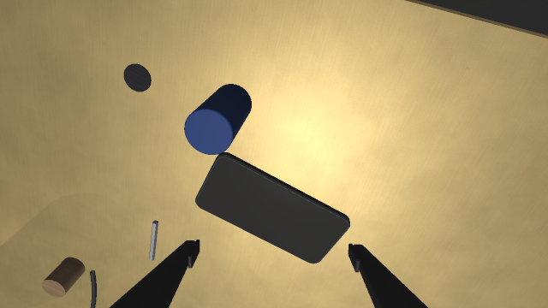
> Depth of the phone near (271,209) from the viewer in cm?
29.9 cm
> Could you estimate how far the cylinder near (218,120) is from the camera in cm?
20.1 cm
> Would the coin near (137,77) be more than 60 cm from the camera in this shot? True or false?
False
